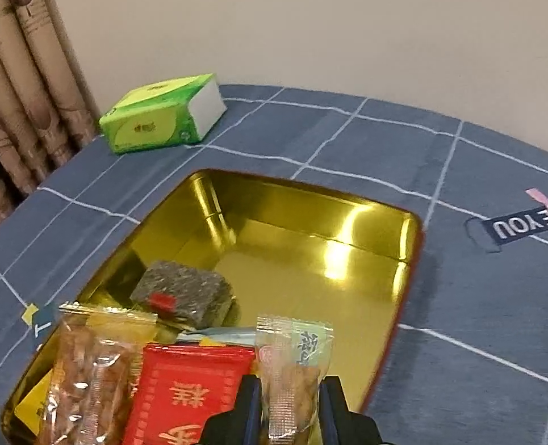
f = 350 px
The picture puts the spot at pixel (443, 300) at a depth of 20.7 centimeters.
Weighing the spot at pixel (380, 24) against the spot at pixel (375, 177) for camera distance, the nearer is the spot at pixel (375, 177).
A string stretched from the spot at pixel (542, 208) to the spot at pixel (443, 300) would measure 16.2 centimeters.
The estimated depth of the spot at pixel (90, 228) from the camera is 32.6 centimeters.
